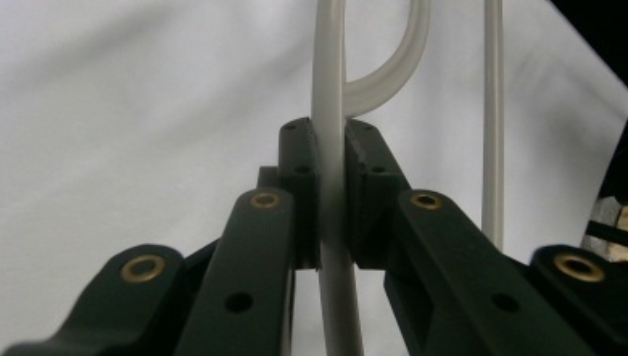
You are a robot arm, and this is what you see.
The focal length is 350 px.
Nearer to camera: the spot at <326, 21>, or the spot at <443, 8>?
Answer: spot at <326, 21>
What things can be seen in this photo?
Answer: A dark gripper, some pale tube-like pieces, one of them curved, and a white cloth-like surface are in view.
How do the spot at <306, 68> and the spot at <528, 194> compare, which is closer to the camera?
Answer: spot at <306, 68>
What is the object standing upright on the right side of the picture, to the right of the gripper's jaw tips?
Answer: It is a thin, straight, pale rod or tube.
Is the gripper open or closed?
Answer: The gripper's jaws are nearly closed, with a pale tube-like piece between them.
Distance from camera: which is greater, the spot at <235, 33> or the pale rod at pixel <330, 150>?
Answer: spot at <235, 33>
